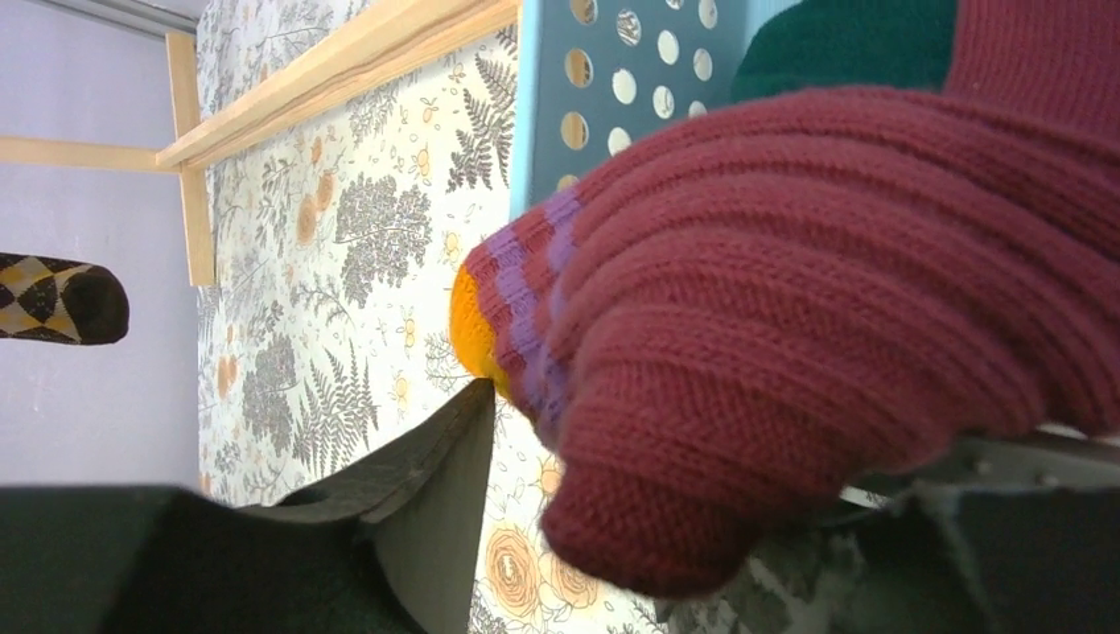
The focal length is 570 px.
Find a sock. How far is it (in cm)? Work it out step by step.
Pixel: (64, 297)
Opposite edges: (59, 343), (67, 260)
Apparent span = sqrt((67 - 59)**2 + (343 - 260)**2) = 83 px
Actual span ~ 5.0 cm
Depth = focal length * actual span / apparent span = 570 * 5.0 / 83 = 34.3 cm
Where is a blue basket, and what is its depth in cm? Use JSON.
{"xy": [628, 62], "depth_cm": 14.6}
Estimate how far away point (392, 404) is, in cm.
34.1
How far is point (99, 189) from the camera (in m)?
0.699
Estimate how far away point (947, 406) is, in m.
0.060
